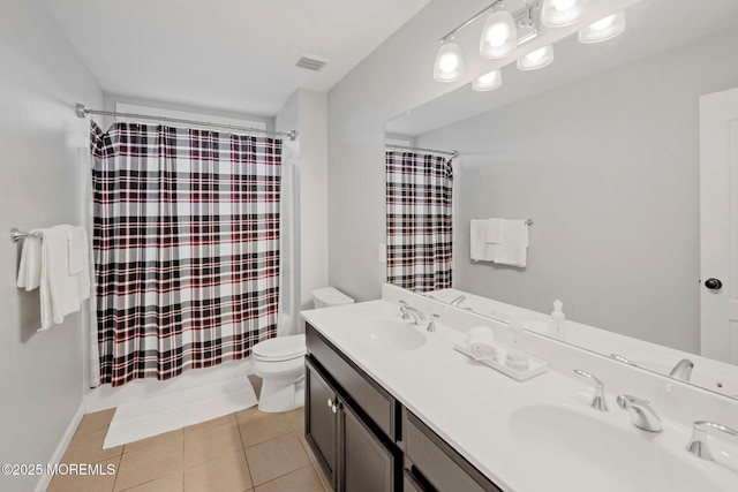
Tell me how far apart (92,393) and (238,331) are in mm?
1036

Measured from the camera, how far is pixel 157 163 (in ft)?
7.84

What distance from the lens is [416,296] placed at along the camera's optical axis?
1847 mm

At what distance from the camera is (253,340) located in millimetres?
2781

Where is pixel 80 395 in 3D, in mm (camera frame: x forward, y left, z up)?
(2262, 2014, -1045)

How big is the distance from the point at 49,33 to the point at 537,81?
2.42 meters

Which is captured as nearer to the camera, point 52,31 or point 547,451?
point 547,451

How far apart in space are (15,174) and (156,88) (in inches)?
63.6

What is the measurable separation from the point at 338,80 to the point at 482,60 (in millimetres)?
1472

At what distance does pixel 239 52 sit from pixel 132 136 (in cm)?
99

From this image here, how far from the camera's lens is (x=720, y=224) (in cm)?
81

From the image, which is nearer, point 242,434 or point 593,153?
point 593,153

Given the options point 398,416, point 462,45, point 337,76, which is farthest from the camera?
point 337,76

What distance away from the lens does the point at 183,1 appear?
5.38ft

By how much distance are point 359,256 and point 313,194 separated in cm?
76

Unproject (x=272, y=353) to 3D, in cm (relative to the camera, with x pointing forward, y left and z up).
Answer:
(233, 69, -77)

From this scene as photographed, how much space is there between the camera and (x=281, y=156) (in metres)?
2.82

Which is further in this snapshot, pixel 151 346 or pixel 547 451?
pixel 151 346

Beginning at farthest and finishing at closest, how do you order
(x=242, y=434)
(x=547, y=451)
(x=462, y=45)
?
(x=242, y=434) > (x=462, y=45) > (x=547, y=451)

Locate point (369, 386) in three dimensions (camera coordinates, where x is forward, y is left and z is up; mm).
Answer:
(1170, -2, -507)

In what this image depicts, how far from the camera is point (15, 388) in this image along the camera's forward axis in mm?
1398

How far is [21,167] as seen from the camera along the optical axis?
147 cm

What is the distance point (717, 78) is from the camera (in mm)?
792
